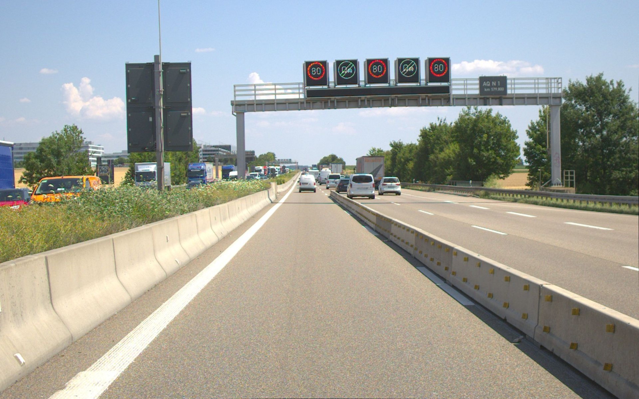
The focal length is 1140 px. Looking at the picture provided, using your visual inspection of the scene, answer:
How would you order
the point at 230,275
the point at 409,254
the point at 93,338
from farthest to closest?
the point at 409,254 → the point at 230,275 → the point at 93,338

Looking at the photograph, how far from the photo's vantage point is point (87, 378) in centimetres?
876

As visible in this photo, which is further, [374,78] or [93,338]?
[374,78]

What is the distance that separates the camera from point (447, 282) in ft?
56.3

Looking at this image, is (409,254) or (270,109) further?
(270,109)

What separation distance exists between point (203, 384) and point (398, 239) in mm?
20167

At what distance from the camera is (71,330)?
10253mm

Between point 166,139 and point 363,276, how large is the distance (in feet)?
48.5

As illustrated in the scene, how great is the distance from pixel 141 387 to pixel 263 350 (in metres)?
2.00

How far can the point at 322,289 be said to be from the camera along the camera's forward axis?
15822 millimetres

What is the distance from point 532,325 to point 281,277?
7300mm

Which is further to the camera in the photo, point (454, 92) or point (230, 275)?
point (454, 92)

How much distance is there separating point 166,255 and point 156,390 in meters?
9.52

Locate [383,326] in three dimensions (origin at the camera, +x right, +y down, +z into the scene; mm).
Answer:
(691, 1360, 11923)

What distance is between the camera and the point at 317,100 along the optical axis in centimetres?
7147

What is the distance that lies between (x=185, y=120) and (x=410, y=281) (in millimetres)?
15741

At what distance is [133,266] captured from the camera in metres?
14.6

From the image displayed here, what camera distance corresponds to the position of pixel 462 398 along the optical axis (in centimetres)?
803

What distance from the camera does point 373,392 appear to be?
8235 mm

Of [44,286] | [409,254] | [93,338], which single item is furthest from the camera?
[409,254]

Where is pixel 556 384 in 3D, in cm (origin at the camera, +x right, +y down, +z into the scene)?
(179, 141, 855)

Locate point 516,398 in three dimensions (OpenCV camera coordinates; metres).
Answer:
(1.39, 1.42, 7.99)

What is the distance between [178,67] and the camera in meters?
31.7
